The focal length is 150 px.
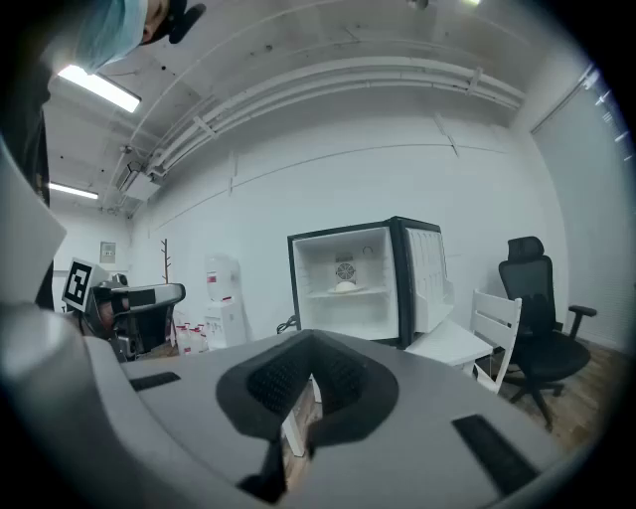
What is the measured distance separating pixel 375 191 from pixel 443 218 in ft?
2.106

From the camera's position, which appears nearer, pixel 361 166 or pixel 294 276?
pixel 294 276

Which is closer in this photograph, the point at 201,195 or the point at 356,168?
the point at 356,168

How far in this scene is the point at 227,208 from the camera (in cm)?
156.3

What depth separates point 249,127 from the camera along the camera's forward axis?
156.8cm

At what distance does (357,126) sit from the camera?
1.228 metres

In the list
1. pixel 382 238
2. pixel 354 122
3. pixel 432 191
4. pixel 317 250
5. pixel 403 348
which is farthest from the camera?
pixel 354 122

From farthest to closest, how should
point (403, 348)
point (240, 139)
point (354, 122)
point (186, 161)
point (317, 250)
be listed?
point (186, 161)
point (240, 139)
point (354, 122)
point (317, 250)
point (403, 348)

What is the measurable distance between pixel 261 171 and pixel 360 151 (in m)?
1.034

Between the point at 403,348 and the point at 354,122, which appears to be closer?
the point at 403,348

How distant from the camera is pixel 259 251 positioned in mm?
1415

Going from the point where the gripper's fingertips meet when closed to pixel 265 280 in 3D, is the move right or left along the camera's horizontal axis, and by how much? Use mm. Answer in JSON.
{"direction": "left", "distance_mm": 460}

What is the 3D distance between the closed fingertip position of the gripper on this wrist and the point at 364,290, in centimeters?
52.4

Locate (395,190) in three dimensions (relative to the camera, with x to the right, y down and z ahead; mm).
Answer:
(687, -556, 1142)

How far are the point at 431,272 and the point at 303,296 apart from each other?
0.569 metres

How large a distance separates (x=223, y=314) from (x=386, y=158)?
6.701 feet

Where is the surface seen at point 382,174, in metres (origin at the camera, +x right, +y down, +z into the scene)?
(0.594, -0.714, 1.171)

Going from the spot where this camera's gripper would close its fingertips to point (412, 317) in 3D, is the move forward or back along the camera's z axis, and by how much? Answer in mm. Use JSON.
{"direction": "forward", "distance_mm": 333}

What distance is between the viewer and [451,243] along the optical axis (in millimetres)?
1003

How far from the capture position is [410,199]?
1108 mm

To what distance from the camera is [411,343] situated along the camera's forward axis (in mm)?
434

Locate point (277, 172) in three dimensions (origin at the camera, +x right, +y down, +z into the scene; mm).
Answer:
(-383, -855, 1416)

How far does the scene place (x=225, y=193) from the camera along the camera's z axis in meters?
1.589

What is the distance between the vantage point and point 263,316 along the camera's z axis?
1.364 meters

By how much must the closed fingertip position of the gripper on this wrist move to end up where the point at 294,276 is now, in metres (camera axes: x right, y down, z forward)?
(-0.073, 0.033, 0.483)

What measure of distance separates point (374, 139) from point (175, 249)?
9.712 ft

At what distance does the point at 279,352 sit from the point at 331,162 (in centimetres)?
153.5
